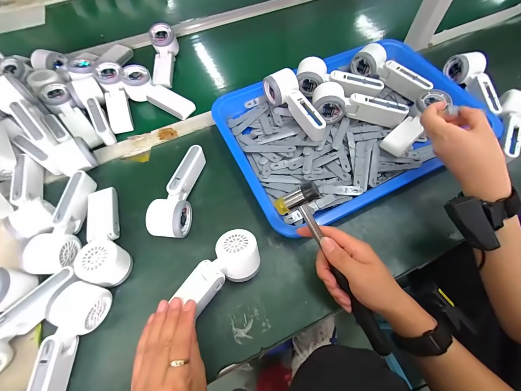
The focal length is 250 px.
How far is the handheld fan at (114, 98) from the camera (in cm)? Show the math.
Opposite edges: (106, 62), (121, 133)
Real span ≈ 15.3 cm
Span in pixels = √((121 - 106)² + (133 - 62)²) = 73 px
Depth = focal length × real span / span in pixels = 250 × 15.3 / 73 = 52.4 cm
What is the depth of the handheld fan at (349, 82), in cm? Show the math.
Opposite edges: (298, 83), (383, 83)
Real span ≈ 16.4 cm
Span in pixels = 383 - 298 = 85 px
Depth = focal length × real span / span in pixels = 250 × 16.4 / 85 = 48.2 cm
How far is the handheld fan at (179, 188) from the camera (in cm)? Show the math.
Opposite edges: (194, 144), (172, 238)
Real span ≈ 16.1 cm
Span in pixels = √((194 - 172)² + (238 - 144)²) = 97 px
Depth = focal length × real span / span in pixels = 250 × 16.1 / 97 = 41.5 cm
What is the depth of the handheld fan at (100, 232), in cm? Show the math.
Opposite edges: (90, 194), (111, 287)
Real span ≈ 14.9 cm
Span in pixels = √((111 - 90)² + (287 - 194)²) = 95 px
Depth = focal length × real span / span in pixels = 250 × 14.9 / 95 = 39.2 cm
